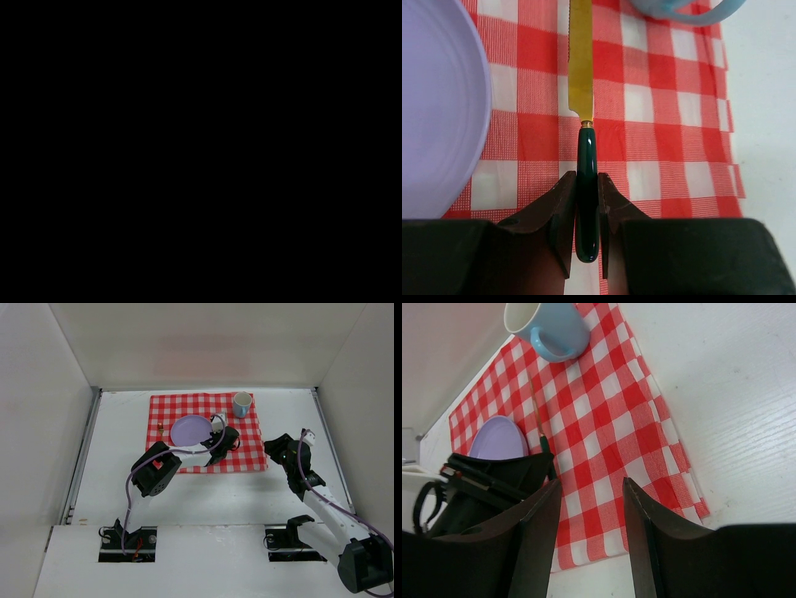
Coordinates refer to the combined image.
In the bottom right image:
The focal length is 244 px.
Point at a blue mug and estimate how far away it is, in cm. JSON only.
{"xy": [550, 327], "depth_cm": 30.3}
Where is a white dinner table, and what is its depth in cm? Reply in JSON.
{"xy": [722, 394], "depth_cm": 24.1}
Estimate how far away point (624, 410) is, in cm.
30.2
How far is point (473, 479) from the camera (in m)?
0.242
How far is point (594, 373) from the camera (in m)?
0.348
